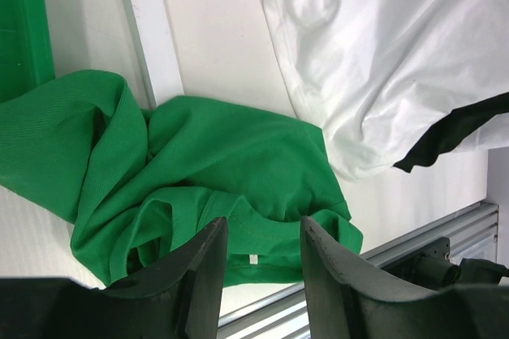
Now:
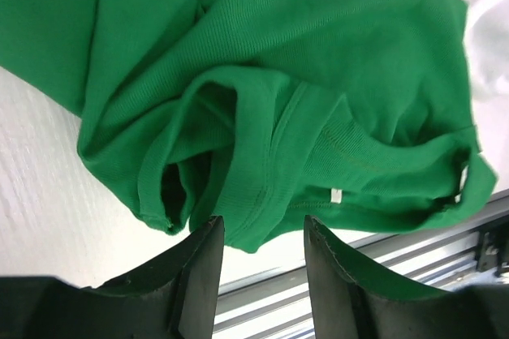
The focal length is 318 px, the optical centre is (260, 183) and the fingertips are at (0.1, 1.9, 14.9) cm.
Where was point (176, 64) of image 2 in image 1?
[135, 187]
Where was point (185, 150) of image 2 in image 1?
[142, 238]
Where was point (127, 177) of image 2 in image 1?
[102, 259]
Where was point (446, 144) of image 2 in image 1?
[324, 216]
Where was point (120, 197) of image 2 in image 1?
[96, 274]
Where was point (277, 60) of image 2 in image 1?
[200, 177]
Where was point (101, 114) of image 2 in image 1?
[87, 221]
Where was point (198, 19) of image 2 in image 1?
[149, 161]
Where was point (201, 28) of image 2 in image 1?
[151, 167]
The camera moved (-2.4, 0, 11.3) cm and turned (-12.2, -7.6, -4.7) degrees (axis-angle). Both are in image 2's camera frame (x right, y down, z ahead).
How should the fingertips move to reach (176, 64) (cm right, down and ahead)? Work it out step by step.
In image 1: (135, 187)
Lens distortion: too large to triangulate
Estimated depth ~ 16.0 cm
Right of the camera = (x - centre x) * depth / focal length = (176 - 260) * 16.0 / 318 = -4.2 cm
Down from the camera = (y - centre y) * depth / focal length = (64 - 183) * 16.0 / 318 = -6.0 cm
From the fingertips = (right, down, depth) - fingertips = (-4.2, -6.0, 16.0) - (0.1, 1.9, 14.9) = (-4.3, -7.9, 1.1) cm
If I closed now, would that point be between the fingertips? no
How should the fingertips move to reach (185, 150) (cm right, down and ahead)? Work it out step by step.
In image 1: (142, 238)
Lens distortion: small, but the shift is too small to rely on once the turn is undone
Estimated depth ~ 17.8 cm
Right of the camera = (x - centre x) * depth / focal length = (185 - 260) * 17.8 / 318 = -4.2 cm
Down from the camera = (y - centre y) * depth / focal length = (150 - 183) * 17.8 / 318 = -1.8 cm
From the fingertips = (right, down, depth) - fingertips = (-4.2, -1.8, 17.8) - (0.1, 1.9, 14.9) = (-4.3, -3.7, 2.9) cm
If I closed now, would that point be between the fingertips? no
